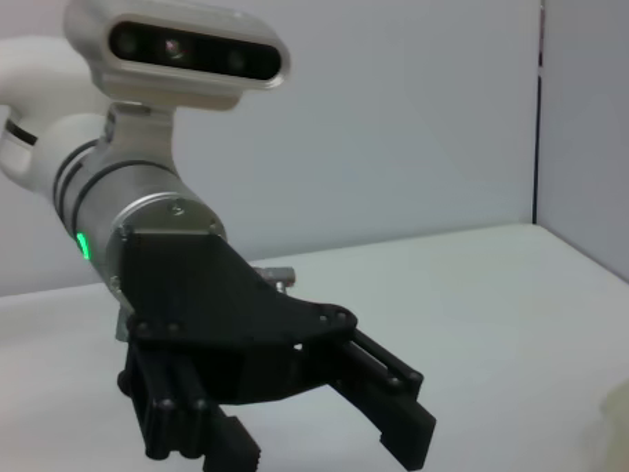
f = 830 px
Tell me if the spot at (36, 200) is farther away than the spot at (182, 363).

yes

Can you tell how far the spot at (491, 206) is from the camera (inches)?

36.2 in

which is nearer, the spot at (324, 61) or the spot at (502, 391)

the spot at (502, 391)

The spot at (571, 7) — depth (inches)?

31.5 in

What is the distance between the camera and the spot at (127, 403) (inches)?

24.5 in

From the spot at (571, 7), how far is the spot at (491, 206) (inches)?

8.9 in

